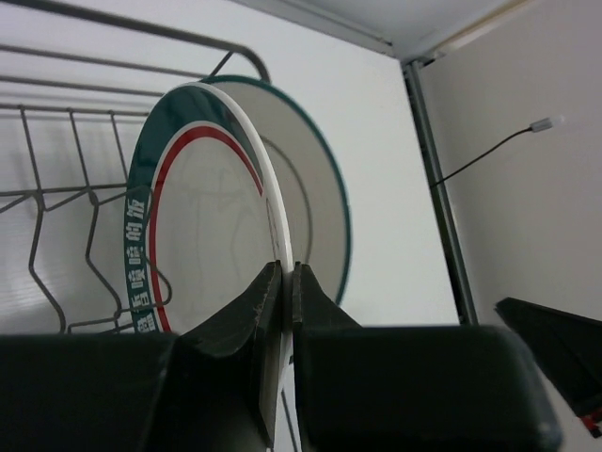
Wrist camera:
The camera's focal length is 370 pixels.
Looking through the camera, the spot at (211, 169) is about 18.6 cm away.
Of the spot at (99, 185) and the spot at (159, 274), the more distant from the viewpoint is the spot at (99, 185).
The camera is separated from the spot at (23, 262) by 25.6 cm.
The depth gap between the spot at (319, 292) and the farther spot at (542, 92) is 62.6 cm.
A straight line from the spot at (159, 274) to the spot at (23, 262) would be 10.9 cm long.
